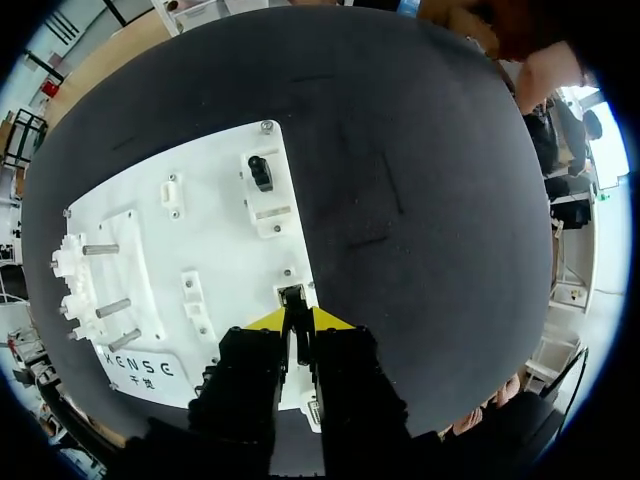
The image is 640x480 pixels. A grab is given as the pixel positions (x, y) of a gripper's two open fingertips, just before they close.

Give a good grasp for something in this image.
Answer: [[234, 194], [306, 177]]

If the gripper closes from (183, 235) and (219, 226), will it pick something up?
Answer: No

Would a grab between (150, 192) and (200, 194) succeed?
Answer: Yes

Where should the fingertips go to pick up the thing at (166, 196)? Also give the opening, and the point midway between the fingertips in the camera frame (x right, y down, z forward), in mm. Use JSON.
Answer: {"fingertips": [[157, 199], [188, 193]], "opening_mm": 32, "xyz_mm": [-108, -30, 142]}

